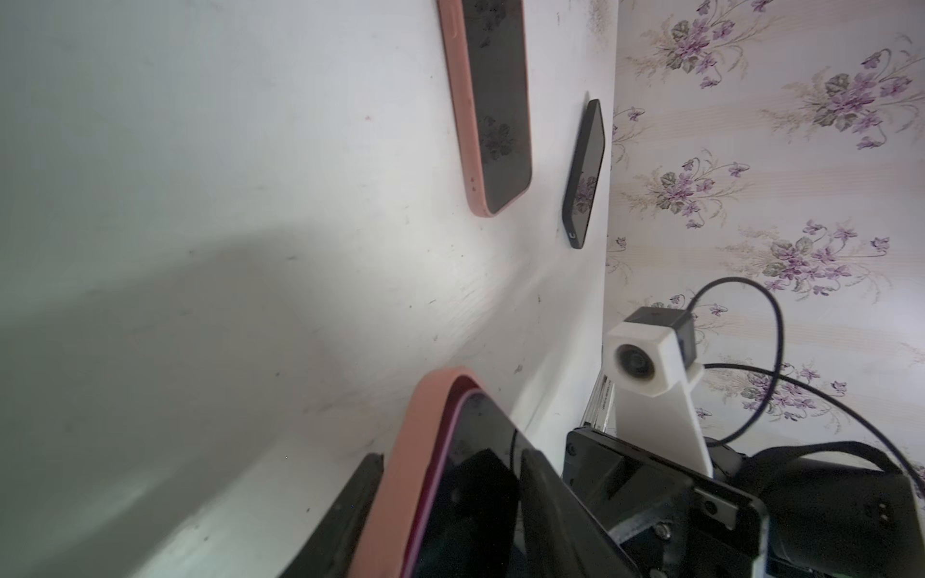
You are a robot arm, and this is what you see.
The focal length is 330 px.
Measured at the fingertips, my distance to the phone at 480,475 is 1.3 cm.
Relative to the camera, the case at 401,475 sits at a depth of 7.0 cm.
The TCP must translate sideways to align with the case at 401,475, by 1.2 cm to the left.
